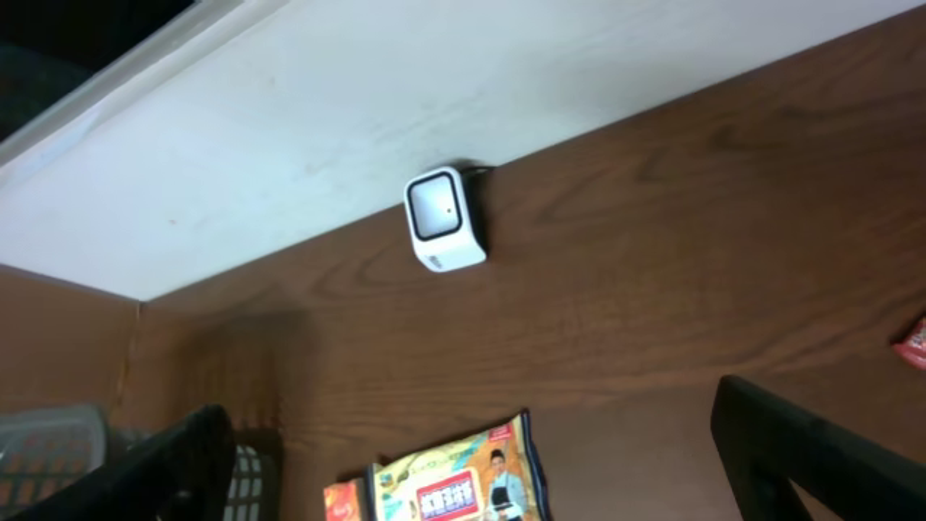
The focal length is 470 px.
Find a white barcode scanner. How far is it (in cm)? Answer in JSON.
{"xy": [444, 243], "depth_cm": 62.0}
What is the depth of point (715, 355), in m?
0.49
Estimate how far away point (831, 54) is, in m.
0.54
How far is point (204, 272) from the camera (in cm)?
92.9
